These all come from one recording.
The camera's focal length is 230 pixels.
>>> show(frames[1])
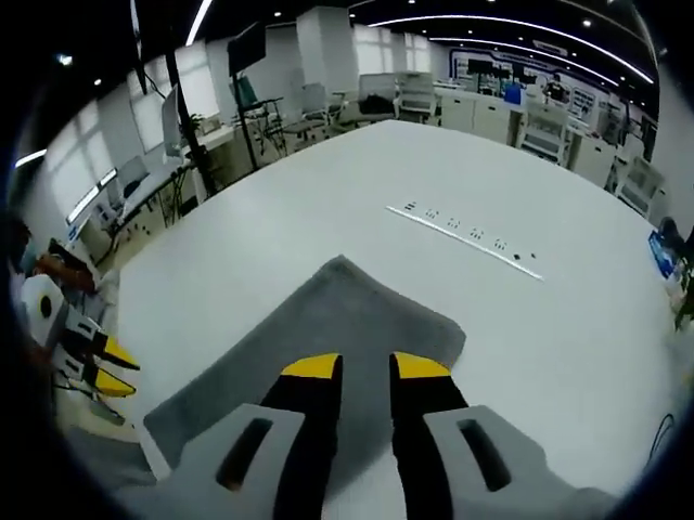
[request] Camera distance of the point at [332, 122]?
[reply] 3.3 metres
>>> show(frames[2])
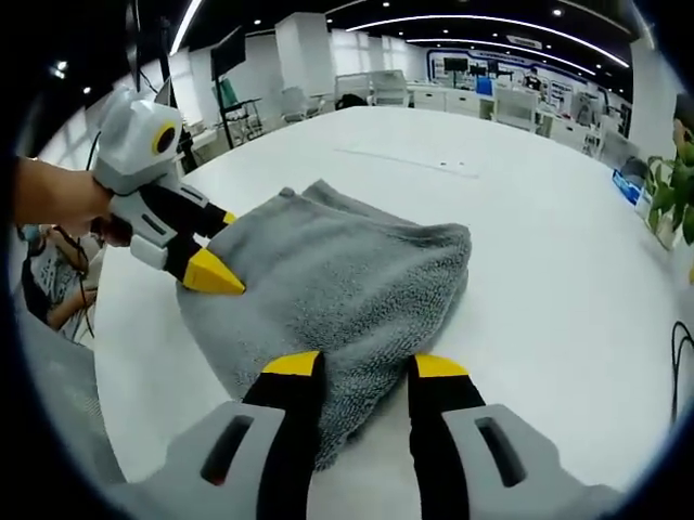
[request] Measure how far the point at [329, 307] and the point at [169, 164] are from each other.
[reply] 0.2 metres
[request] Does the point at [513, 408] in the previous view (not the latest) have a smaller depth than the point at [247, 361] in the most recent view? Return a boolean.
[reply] False
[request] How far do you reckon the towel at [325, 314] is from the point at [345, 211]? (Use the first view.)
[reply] 0.2 metres
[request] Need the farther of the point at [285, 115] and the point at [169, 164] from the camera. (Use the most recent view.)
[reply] The point at [285, 115]
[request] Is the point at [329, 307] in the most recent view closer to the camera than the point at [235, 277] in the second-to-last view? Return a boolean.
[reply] True
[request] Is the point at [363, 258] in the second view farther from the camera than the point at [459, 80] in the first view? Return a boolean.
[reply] False
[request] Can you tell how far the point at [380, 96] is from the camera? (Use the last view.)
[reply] 2.4 metres
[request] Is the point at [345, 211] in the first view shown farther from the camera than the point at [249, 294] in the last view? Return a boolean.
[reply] True
